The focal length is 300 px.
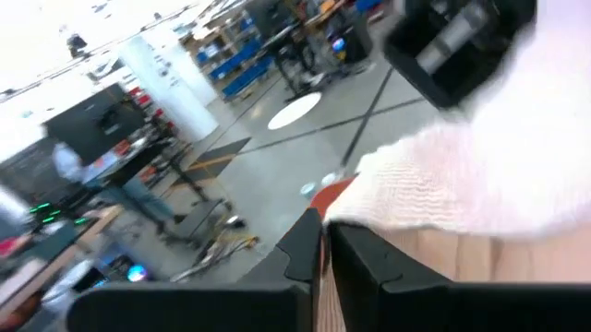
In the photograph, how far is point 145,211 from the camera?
112.36 inches

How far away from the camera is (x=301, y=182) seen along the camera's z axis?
8.483ft

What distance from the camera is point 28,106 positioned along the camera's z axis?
3850 millimetres

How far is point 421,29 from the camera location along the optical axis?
172 mm

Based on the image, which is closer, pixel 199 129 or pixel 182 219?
pixel 182 219

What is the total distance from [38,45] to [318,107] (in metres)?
3.745

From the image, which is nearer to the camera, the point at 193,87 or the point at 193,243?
the point at 193,243

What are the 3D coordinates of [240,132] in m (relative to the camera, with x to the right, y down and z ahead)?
(-0.947, -0.599, 4.924)

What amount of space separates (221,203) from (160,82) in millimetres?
2942

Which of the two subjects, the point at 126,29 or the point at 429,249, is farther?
the point at 126,29

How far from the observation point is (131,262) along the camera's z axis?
2.242 meters

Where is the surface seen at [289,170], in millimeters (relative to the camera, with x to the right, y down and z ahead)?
(-84, 14, 2907)

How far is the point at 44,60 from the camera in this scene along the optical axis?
3.935 metres

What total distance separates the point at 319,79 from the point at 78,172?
10.424 ft

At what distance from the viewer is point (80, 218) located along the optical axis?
2.138 m

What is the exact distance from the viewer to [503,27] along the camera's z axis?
0.168m

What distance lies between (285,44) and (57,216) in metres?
3.231
